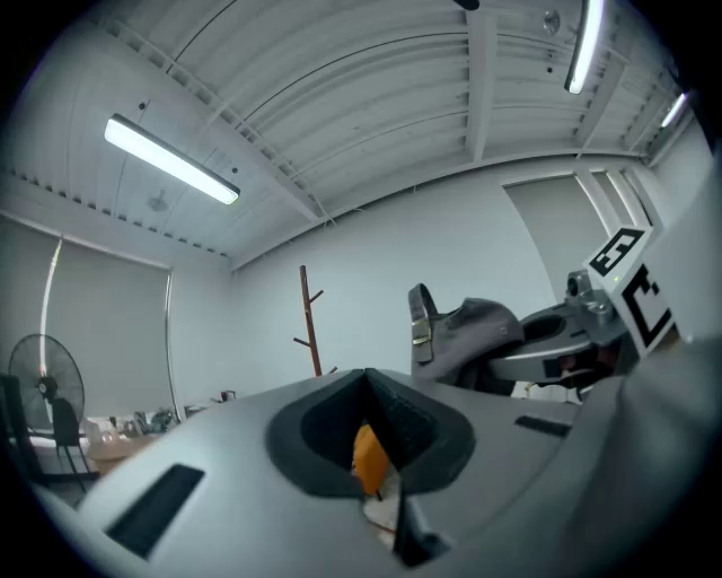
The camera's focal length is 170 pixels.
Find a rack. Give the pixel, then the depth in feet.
(308,315), 3 feet
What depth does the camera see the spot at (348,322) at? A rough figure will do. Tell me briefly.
Estimated at 6 feet.
